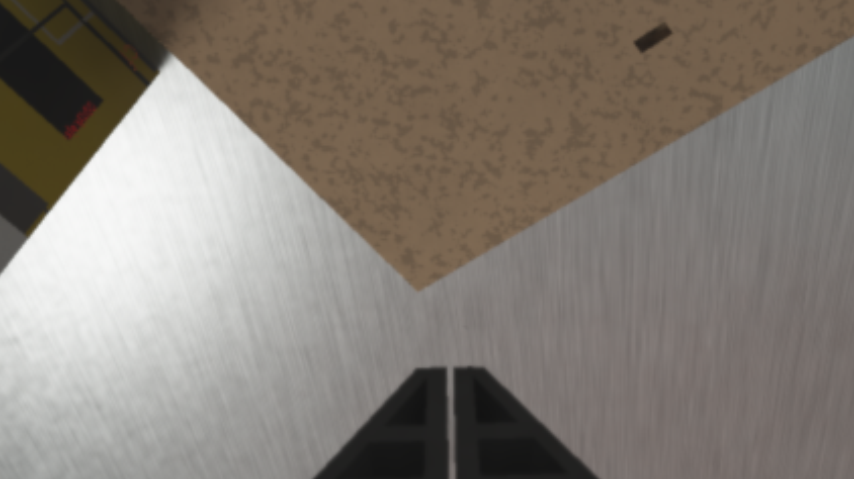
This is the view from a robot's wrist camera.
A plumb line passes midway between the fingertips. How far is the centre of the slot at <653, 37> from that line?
approximately 47 millimeters
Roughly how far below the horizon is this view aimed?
approximately 53 degrees
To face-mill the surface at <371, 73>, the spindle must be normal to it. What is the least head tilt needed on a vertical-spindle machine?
approximately 0 degrees
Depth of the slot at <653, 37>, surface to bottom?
approximately 6 millimeters
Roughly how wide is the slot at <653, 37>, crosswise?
approximately 4 millimeters
